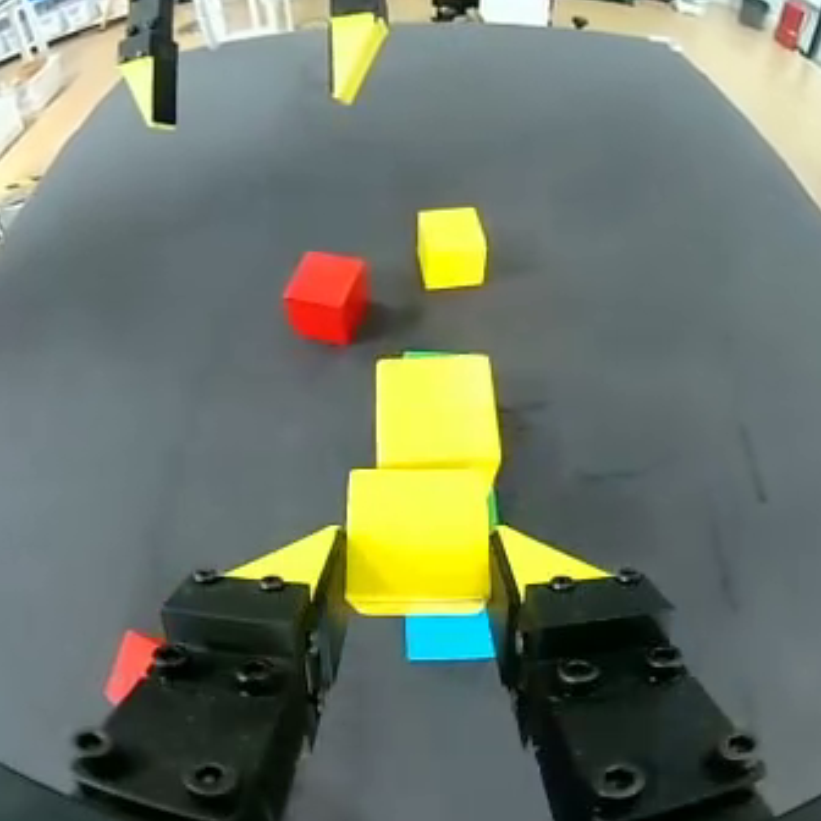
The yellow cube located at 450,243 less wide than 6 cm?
Yes.
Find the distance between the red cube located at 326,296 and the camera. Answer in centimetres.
22.9 cm.
